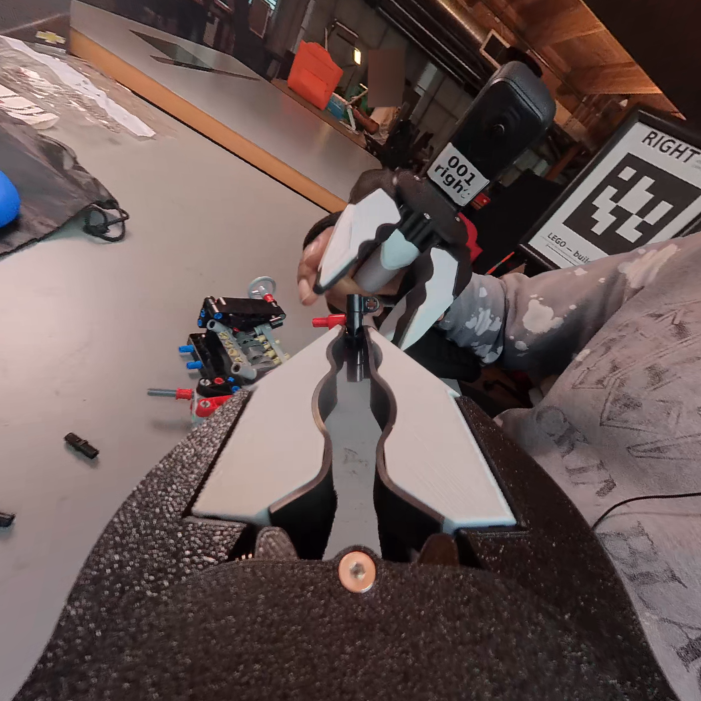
camera proximity the spot at (53, 172) vs the spot at (386, 160):
The spot at (53, 172).
estimated depth of the spot at (351, 205):
8 inches.
estimated depth of the spot at (37, 77):
15 inches.
more distant: the spot at (356, 683) or the spot at (170, 505):
The spot at (170, 505).
lens-to-spot at (61, 318) distance:
8 inches.
